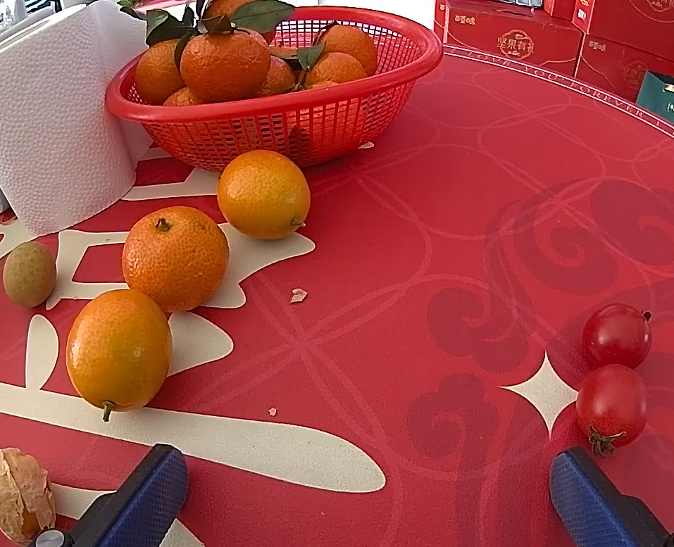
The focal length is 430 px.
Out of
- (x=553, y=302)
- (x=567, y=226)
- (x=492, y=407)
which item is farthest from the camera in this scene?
(x=567, y=226)

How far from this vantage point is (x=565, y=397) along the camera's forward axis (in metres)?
0.12

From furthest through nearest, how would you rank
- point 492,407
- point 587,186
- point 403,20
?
1. point 403,20
2. point 587,186
3. point 492,407

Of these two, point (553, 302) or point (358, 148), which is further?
point (358, 148)

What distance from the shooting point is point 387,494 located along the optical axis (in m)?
0.10

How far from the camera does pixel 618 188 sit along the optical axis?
195mm

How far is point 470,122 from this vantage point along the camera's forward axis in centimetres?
23.7

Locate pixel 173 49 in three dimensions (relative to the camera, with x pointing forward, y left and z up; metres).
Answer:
(0.192, 0.085, 0.117)

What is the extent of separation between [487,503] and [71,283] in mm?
180

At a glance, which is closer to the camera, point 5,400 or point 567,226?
point 5,400

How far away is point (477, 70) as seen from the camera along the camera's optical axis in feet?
0.98

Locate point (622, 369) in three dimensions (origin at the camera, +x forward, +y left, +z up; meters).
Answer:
(0.103, -0.082, -0.026)

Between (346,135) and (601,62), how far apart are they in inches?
49.43

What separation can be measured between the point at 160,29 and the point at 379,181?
14.3 centimetres

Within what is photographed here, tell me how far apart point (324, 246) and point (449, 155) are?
3.54 inches

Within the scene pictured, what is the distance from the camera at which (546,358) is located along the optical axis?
12.9 cm

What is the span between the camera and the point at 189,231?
136 mm

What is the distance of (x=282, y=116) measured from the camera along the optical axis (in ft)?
0.52

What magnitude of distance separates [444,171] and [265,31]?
113 millimetres

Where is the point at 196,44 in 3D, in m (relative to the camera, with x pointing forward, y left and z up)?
(0.167, 0.063, 0.103)

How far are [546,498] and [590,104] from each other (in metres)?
0.29

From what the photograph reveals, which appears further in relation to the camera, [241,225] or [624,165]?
[624,165]

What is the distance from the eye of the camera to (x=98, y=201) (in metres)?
0.19
